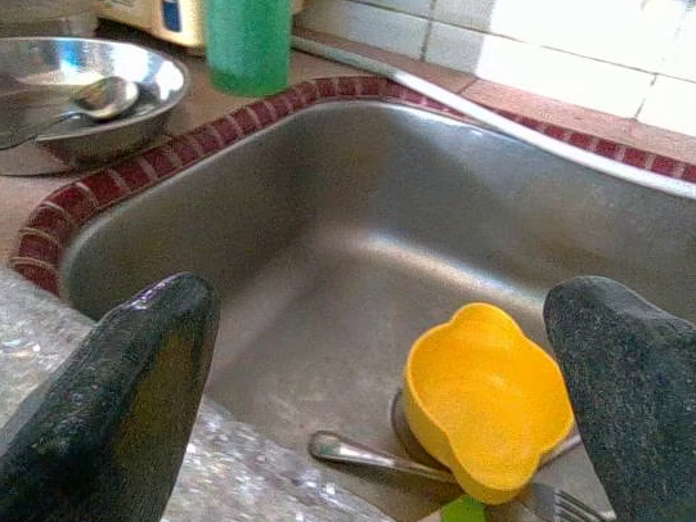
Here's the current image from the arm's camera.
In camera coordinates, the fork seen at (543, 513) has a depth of 12.1 inches.
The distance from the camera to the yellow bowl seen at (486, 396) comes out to 13.6 inches.
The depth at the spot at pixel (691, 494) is 2.5 inches.
